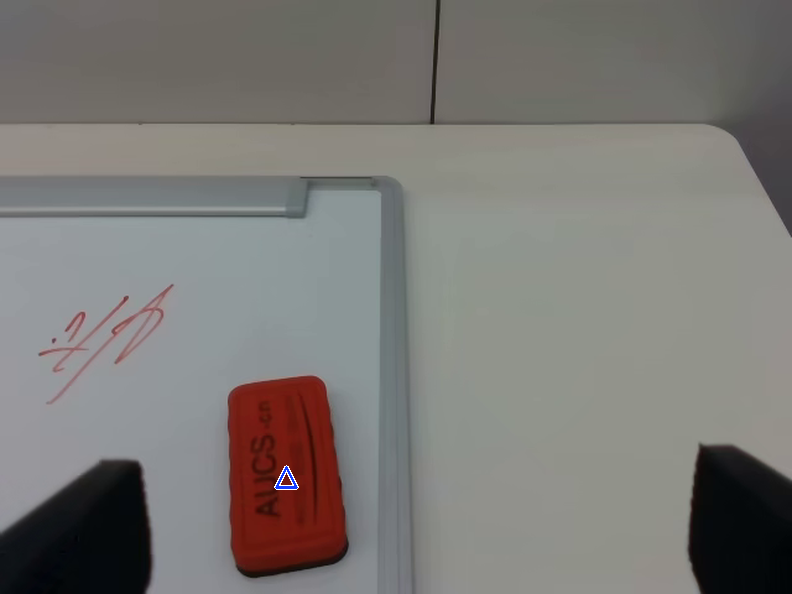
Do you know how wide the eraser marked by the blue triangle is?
5.4 centimeters.
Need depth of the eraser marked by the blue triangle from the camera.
37.9 centimeters.
